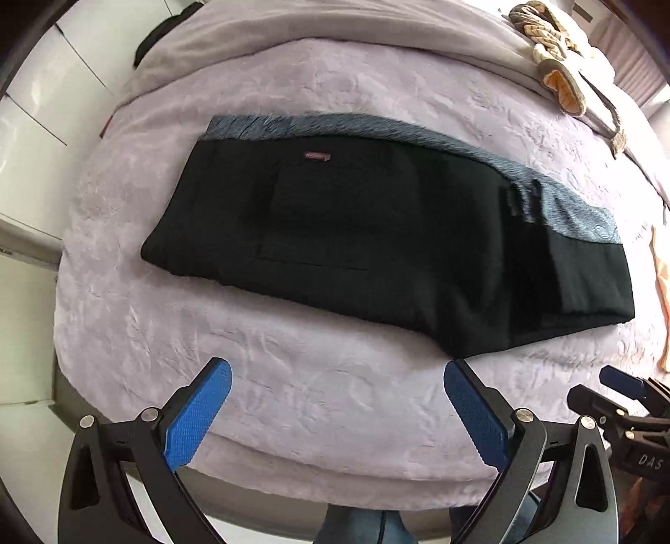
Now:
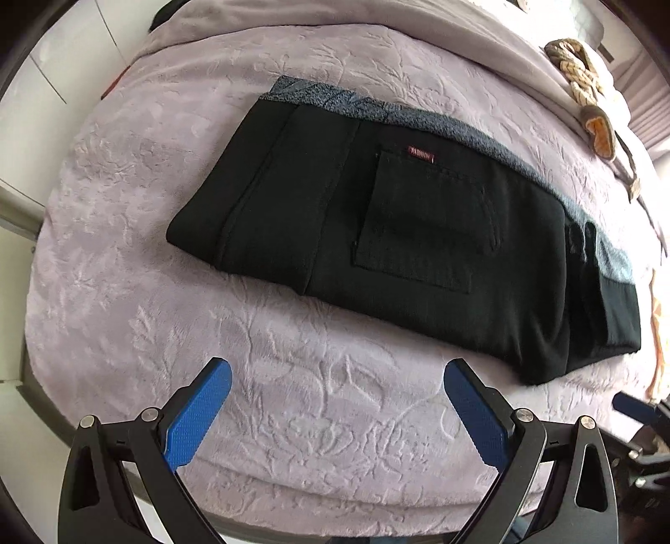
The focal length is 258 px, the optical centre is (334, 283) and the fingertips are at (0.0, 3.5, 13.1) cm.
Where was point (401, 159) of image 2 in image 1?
[298, 165]
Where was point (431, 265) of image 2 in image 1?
[325, 250]
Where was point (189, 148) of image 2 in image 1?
[155, 187]
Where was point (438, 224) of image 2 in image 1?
[330, 213]
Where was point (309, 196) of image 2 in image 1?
[227, 212]
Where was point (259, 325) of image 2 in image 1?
[202, 311]
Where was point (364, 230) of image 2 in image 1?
[267, 230]
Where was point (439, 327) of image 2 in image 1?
[338, 302]
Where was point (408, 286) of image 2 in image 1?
[302, 270]
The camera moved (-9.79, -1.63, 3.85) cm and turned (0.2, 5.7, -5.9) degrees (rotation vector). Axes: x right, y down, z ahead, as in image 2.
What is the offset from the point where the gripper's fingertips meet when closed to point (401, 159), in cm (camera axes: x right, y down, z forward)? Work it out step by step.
Match in image 1: (298, 165)
Lens distortion: too large to triangulate
Estimated depth ≈ 18.2 cm
Right of the camera ≈ 5.3 cm
Down from the camera ≈ -9.7 cm
From the fingertips = (right, down, depth) − fingertips = (5.3, -9.7, 18.2) − (0.0, 3.5, 13.1) = (5.3, -13.2, 5.1) cm
Between the fingers? no
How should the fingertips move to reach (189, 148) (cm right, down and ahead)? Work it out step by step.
Match in image 1: (155, 187)
Lens distortion: too large to triangulate
Estimated depth ≈ 18.6 cm
Right of the camera ≈ -13.4 cm
Down from the camera ≈ -12.4 cm
From the fingertips = (right, down, depth) − fingertips = (-13.4, -12.4, 18.6) − (0.0, 3.5, 13.1) = (-13.4, -15.9, 5.5) cm
Between the fingers? no
